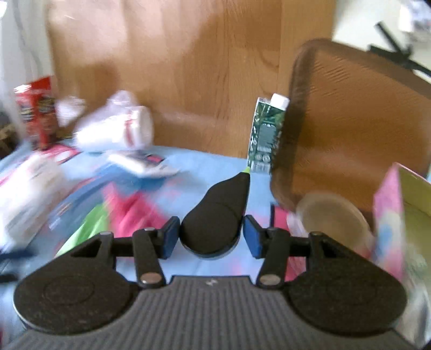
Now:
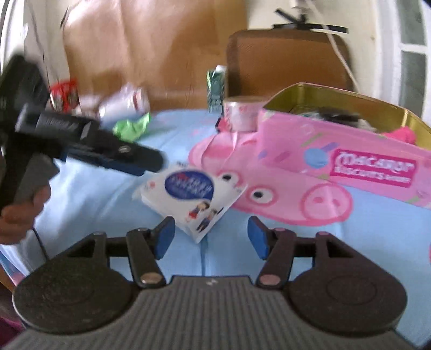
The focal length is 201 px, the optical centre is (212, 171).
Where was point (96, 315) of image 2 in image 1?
on the gripper
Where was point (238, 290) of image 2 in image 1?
on the gripper
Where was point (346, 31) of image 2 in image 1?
out of view
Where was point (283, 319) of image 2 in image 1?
on the gripper
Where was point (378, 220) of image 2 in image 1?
out of view
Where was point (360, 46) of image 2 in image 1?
out of view
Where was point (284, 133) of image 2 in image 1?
out of view
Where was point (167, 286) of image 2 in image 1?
on the gripper
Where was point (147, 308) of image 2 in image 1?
on the gripper
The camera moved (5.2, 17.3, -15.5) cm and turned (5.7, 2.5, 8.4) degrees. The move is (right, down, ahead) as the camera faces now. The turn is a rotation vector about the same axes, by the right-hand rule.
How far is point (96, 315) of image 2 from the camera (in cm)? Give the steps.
Match in image 1: it moves with the camera, so can't triangulate
Depth by eye ≈ 3.6 cm
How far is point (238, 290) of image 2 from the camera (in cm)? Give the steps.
Match in image 1: it moves with the camera, so can't triangulate
Depth by eye ≈ 5.2 cm
